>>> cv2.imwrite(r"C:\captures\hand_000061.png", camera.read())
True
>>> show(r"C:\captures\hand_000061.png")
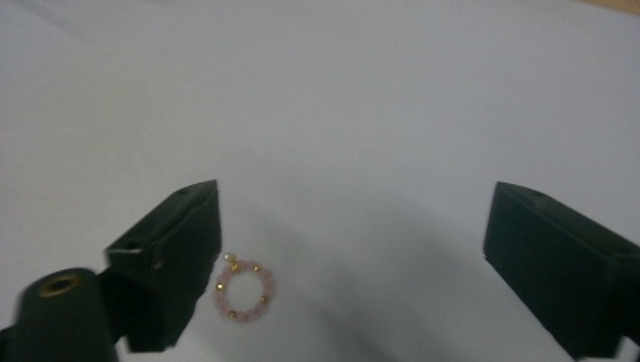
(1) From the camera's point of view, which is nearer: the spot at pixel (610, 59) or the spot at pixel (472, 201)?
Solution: The spot at pixel (472, 201).
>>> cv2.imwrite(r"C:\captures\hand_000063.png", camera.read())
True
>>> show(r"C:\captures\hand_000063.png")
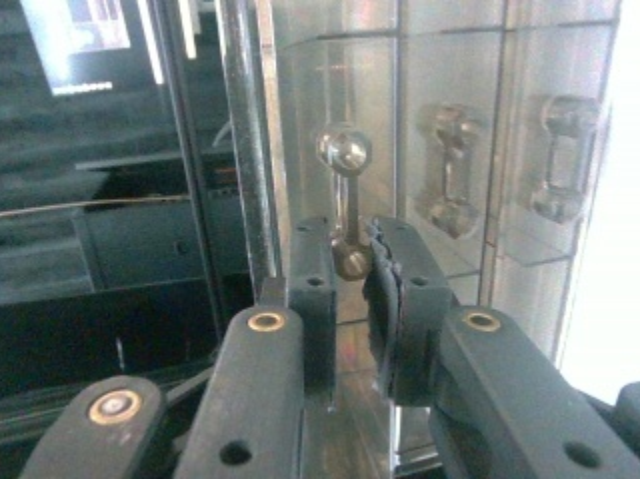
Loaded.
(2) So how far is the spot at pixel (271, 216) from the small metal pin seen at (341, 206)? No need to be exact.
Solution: Approximately 2 cm.
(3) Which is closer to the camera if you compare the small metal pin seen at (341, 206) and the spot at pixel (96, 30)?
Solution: The small metal pin seen at (341, 206).
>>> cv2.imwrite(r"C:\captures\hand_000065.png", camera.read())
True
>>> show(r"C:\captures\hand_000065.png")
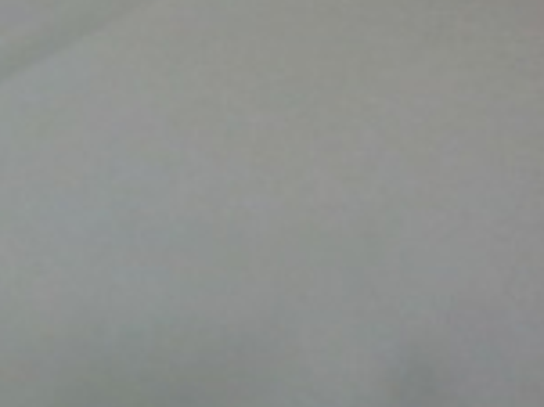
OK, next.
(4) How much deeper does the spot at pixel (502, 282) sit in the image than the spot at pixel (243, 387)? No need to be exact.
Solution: Approximately 3 cm.
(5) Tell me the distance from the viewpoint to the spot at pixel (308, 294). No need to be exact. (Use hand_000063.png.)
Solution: Approximately 8 cm.
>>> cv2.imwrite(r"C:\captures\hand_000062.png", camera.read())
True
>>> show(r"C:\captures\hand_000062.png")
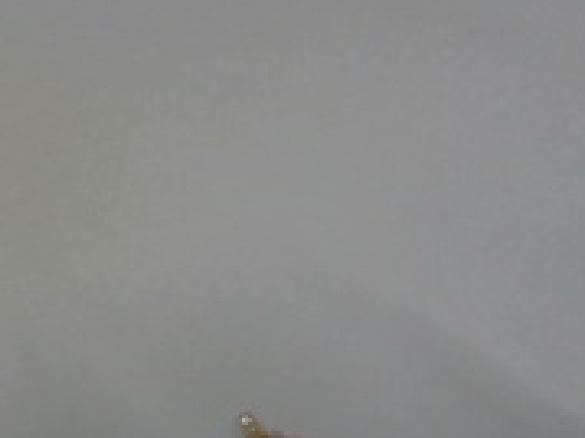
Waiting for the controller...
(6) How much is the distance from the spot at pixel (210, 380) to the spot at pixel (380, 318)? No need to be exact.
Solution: Approximately 5 cm.
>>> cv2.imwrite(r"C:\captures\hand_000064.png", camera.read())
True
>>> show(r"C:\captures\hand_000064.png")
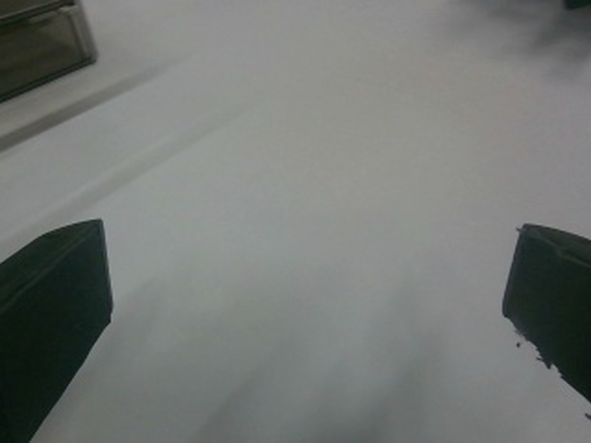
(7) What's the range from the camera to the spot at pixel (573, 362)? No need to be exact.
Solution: Approximately 7 cm.
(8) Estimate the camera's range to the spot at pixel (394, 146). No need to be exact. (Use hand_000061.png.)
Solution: Approximately 20 cm.
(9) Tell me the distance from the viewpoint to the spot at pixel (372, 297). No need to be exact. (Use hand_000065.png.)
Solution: Approximately 17 cm.
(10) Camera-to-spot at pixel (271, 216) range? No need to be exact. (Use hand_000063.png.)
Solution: Approximately 11 cm.
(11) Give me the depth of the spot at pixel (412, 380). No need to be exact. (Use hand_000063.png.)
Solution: Approximately 8 cm.
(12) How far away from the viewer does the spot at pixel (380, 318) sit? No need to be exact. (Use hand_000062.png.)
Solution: Approximately 18 cm.
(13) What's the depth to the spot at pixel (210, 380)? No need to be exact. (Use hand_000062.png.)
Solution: Approximately 17 cm.
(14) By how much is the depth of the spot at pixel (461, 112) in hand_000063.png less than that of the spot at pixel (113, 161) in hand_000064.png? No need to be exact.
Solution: 10 cm.
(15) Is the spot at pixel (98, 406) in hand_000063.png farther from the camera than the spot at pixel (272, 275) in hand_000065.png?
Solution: No.
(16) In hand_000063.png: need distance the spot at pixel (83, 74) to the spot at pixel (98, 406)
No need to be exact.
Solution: Approximately 181 cm.
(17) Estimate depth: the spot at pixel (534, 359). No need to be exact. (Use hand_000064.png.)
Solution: Approximately 15 cm.
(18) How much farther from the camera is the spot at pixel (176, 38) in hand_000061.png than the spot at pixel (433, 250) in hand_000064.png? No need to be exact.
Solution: 8 cm.
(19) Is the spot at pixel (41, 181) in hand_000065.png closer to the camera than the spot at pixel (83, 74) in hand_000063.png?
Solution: Yes.
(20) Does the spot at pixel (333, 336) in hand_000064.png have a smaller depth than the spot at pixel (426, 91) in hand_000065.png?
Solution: Yes.
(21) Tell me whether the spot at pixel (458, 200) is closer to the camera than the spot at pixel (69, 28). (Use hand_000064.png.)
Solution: Yes.
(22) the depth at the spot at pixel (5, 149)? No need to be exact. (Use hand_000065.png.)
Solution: Approximately 18 cm.
